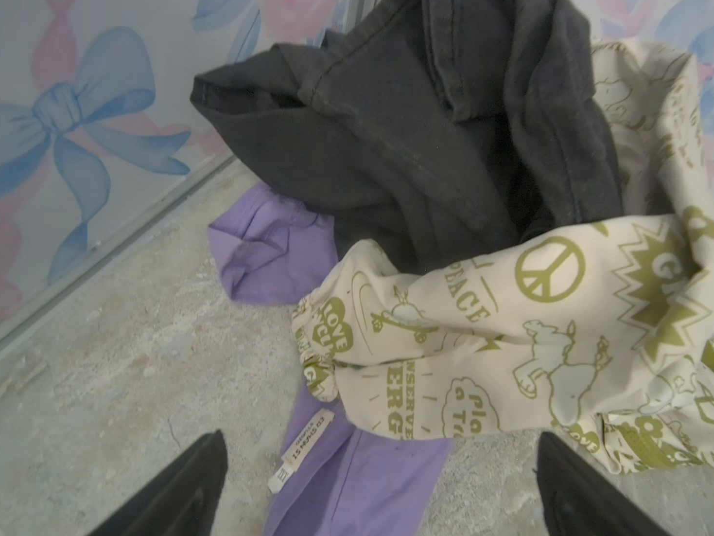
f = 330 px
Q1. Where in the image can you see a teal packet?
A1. I don't see a teal packet.

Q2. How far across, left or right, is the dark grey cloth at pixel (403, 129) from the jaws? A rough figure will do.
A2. Right 18mm

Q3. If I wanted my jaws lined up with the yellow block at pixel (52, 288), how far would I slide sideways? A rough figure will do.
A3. I can't see the yellow block here.

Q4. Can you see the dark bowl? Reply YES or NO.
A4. NO

